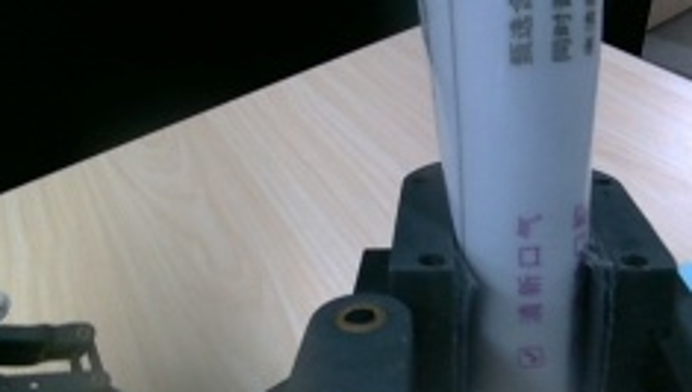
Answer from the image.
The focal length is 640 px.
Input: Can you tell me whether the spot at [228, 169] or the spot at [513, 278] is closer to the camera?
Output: the spot at [513, 278]
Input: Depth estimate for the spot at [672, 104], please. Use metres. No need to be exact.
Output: It's roughly 0.43 m from the lens.
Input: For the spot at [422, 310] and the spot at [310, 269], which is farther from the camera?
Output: The farther one is the spot at [310, 269].
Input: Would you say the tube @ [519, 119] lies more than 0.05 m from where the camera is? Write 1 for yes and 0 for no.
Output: 1
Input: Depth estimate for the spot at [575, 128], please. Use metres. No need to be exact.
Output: Somewhere near 0.07 m.
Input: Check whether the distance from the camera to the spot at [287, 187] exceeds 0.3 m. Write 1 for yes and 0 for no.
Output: 1
